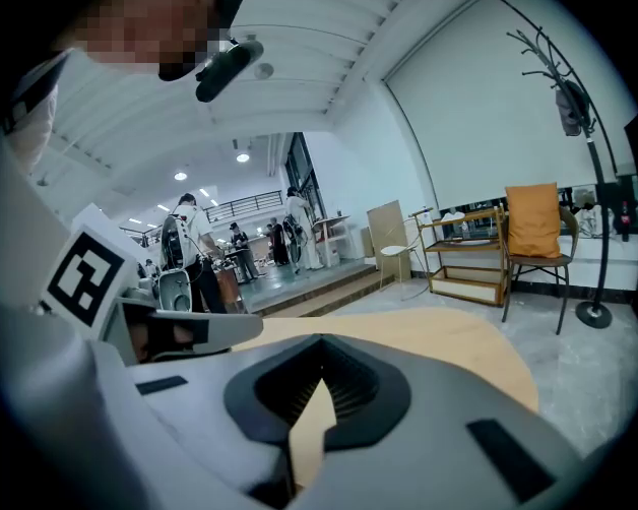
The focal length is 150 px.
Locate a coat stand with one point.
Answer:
(595, 157)

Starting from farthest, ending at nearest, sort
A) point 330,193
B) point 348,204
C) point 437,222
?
point 330,193, point 348,204, point 437,222

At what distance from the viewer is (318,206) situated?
452.6cm

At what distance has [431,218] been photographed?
1095 mm

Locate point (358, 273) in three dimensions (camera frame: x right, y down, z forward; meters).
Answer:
(0.543, 0.261, 2.081)

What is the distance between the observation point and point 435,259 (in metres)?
1.37

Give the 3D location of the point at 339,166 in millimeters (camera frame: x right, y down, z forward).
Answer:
(368, -1597, 2526)

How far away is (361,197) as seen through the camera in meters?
2.30

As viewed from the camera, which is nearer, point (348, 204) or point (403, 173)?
point (403, 173)

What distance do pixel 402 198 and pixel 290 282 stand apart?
1858 millimetres

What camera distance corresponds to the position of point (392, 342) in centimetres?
34.7

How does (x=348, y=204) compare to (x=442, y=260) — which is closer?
(x=442, y=260)

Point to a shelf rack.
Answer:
[466,254]

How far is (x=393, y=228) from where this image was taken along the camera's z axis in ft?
6.02

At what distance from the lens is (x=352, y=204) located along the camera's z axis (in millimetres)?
2563

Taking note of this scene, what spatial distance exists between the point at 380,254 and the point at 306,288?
116.9 cm

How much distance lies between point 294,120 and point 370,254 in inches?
98.70

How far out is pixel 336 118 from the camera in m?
2.11

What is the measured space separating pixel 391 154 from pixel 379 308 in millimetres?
1715
